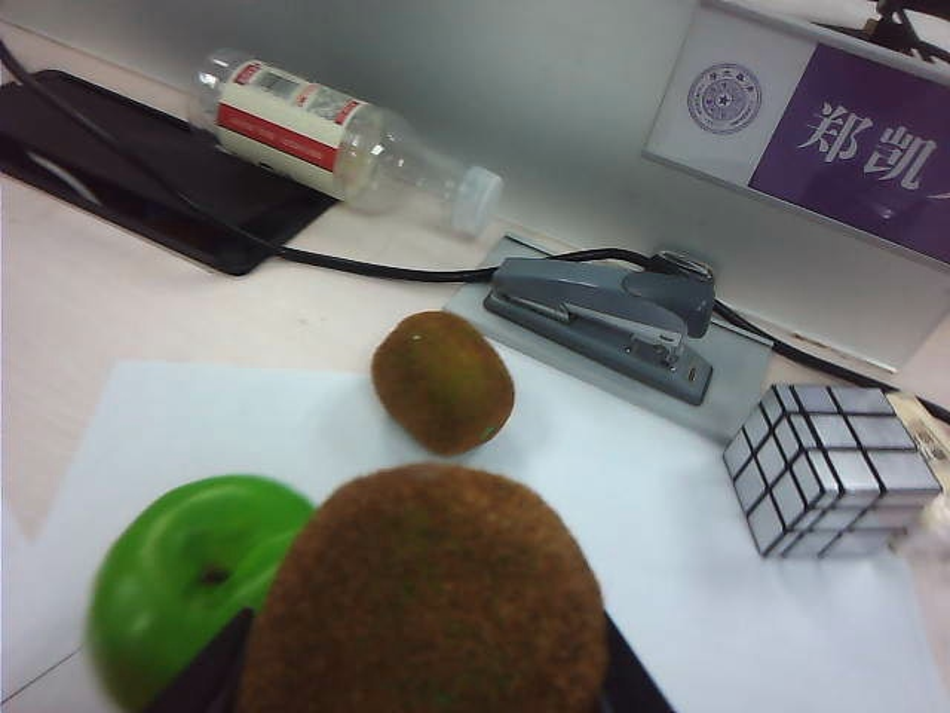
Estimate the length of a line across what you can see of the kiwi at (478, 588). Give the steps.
True size ≈ 4.1 cm
Edge pixels: (272, 588), (597, 588)
Size in pixels = 597 − 272 = 325 px
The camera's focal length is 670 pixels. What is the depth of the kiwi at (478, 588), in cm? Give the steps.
Distance = focal length × true size ÷ size in pixels = 670 × 4.1 ÷ 325 = 8.5 cm
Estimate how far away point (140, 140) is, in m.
0.453
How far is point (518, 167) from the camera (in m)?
0.439
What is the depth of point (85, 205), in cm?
41.2
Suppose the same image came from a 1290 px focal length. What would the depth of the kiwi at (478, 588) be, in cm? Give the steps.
Distance = focal length × true size ÷ size in pixels = 1290 × 4.1 ÷ 325 = 16.3 cm
